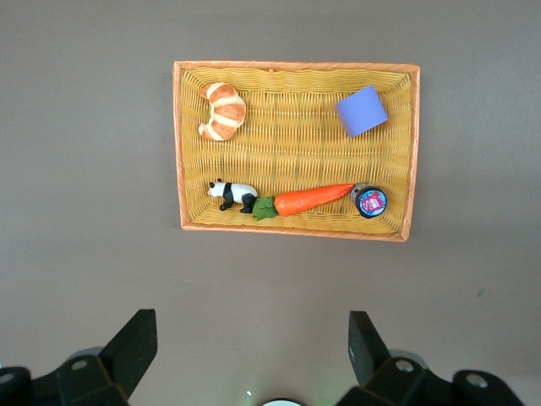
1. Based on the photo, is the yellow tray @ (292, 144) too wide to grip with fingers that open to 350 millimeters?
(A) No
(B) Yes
(A) No
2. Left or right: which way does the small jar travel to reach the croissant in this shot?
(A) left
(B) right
(A) left
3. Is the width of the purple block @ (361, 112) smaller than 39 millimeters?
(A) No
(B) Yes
(A) No
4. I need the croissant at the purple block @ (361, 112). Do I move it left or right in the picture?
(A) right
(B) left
(A) right
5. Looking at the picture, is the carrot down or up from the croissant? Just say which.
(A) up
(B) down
(B) down
